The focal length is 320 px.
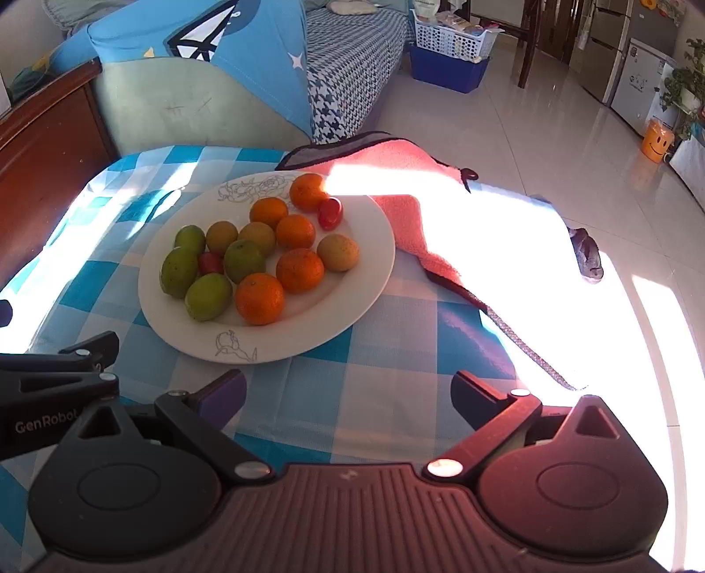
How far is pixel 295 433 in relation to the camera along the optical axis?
0.568ft

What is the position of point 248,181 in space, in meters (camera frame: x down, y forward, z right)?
(-0.112, 0.298, -0.098)

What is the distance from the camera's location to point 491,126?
3.741ft

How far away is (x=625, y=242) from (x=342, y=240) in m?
1.076

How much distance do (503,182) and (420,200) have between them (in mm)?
797

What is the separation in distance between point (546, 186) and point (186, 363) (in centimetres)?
111.4

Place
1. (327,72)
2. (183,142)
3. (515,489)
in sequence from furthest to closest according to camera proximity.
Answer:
(327,72) → (183,142) → (515,489)

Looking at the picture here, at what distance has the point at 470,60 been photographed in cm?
119.1

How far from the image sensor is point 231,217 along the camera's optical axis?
277 millimetres

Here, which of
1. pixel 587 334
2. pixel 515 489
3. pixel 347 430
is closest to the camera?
pixel 515 489

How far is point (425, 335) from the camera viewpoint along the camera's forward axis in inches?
8.40

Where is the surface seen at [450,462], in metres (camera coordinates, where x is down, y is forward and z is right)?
(0.034, 0.058, 0.021)

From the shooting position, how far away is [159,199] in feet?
1.022

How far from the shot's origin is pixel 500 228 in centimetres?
26.7

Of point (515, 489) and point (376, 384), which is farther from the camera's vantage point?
point (376, 384)

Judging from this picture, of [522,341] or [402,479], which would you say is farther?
[522,341]

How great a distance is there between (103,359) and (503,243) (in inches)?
11.40

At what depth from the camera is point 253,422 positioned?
175 millimetres

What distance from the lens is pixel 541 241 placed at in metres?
0.271

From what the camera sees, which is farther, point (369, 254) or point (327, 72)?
point (327, 72)

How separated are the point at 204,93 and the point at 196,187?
12.4cm

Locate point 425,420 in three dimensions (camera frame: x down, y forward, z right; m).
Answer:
(0.073, 0.179, 0.046)

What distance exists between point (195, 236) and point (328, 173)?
0.141 m
